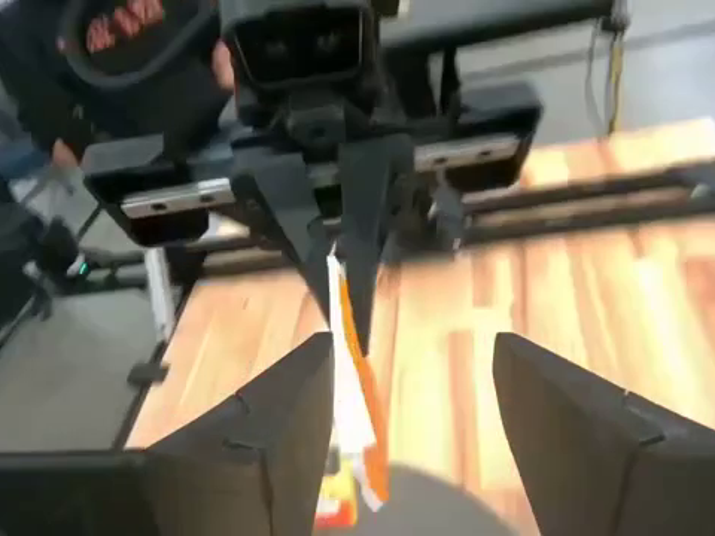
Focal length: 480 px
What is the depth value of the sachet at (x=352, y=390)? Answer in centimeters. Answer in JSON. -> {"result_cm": 14.0}
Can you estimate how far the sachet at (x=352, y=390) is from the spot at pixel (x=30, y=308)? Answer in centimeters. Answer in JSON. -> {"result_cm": 273.5}
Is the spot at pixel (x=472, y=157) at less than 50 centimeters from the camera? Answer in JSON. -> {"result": true}
